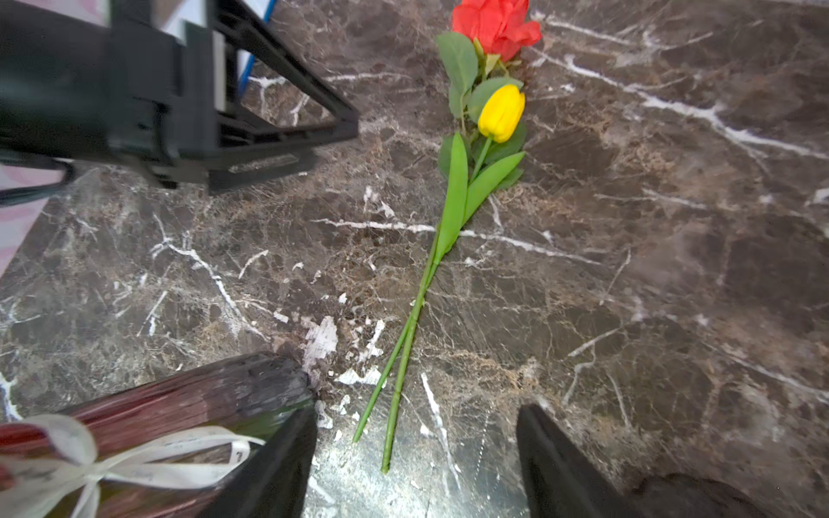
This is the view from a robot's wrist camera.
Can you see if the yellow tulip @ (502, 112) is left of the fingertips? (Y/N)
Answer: N
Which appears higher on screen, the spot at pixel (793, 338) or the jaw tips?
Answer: The spot at pixel (793, 338) is higher in the photo.
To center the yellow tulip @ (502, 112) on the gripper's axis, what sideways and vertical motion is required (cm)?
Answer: It's 7.8 cm right and 8.2 cm up.
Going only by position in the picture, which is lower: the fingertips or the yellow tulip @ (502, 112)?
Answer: In the picture, the fingertips appear lower than the yellow tulip @ (502, 112).
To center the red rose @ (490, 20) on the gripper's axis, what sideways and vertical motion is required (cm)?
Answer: It's 7.1 cm right and 15.4 cm up.
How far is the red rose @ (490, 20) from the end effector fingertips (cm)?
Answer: Distance is 32.0 cm.
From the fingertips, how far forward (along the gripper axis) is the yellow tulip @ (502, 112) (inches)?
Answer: The yellow tulip @ (502, 112) is 8.8 in ahead.
